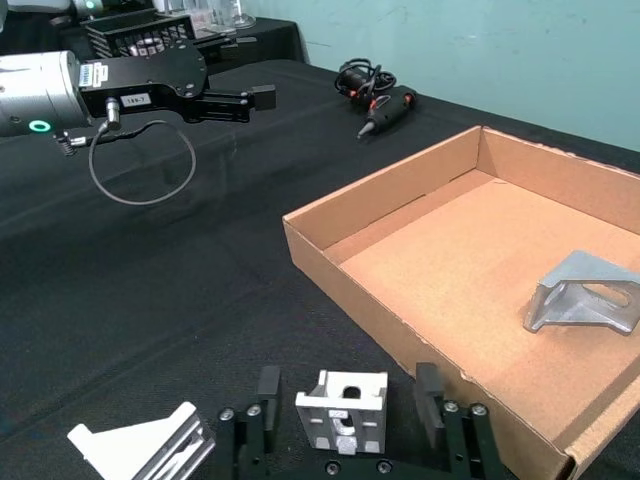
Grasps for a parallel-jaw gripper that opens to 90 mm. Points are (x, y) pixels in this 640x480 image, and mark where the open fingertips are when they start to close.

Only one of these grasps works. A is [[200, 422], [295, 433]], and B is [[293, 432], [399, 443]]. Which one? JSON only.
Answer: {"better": "B", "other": "finger_hits_object"}

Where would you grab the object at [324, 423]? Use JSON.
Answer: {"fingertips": [[266, 439], [425, 433]]}

